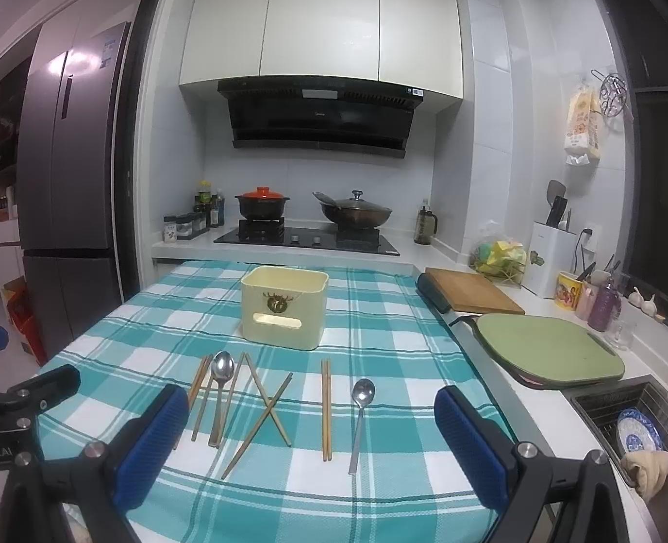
* **camera depth of the surface at [367, 372]:** 516 millimeters
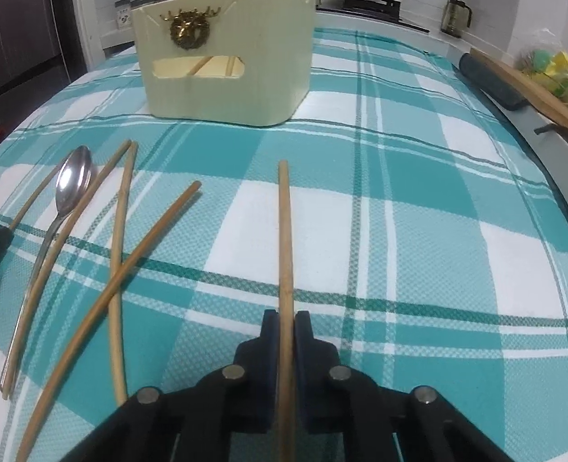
* **camera depth of the surface at [376, 276]:** 142 millimeters
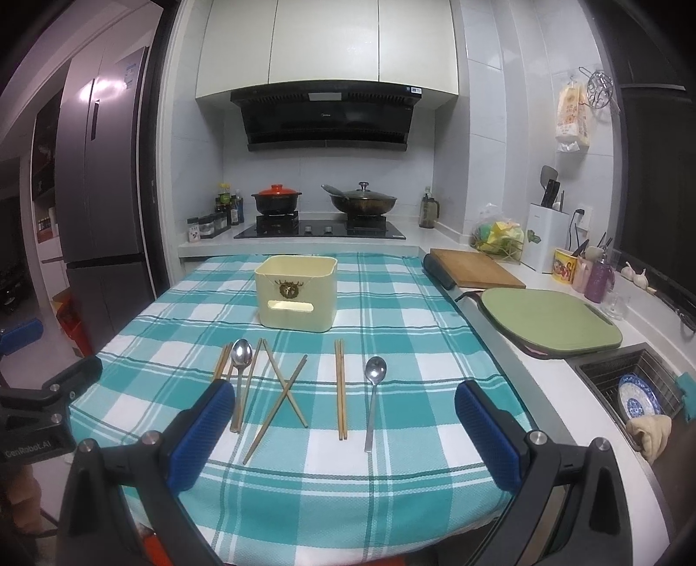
* **camera depth of the surface at [175, 353]:** 454 millimeters
